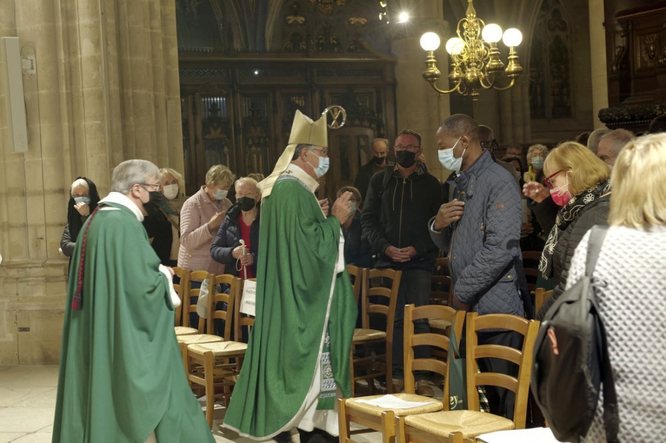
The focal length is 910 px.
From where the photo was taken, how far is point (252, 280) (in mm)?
5551

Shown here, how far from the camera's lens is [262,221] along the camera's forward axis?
17.1ft

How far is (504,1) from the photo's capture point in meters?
18.4

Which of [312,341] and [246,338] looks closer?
[312,341]

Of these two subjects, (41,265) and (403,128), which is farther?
(403,128)

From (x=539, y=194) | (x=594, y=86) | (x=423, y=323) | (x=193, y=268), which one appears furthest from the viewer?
(x=594, y=86)

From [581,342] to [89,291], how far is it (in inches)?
106

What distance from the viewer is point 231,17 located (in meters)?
16.9

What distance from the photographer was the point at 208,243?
740cm

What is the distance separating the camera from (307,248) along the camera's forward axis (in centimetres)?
501

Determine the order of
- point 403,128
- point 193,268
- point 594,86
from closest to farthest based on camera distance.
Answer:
point 193,268 → point 594,86 → point 403,128

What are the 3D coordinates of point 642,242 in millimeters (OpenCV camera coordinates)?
(774, 53, 2275)

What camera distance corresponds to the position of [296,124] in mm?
5199

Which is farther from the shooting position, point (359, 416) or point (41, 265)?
point (41, 265)

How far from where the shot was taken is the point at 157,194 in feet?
15.8

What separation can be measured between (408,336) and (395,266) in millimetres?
2051

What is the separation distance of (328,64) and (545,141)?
5469 mm

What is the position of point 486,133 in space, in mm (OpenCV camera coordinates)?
(1299, -745, 7711)

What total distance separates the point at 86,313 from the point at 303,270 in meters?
1.25

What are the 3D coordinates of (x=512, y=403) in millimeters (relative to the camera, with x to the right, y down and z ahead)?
(863, 876, 4379)

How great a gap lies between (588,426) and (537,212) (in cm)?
271

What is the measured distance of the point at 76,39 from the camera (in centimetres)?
802

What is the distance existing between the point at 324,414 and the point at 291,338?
465 millimetres
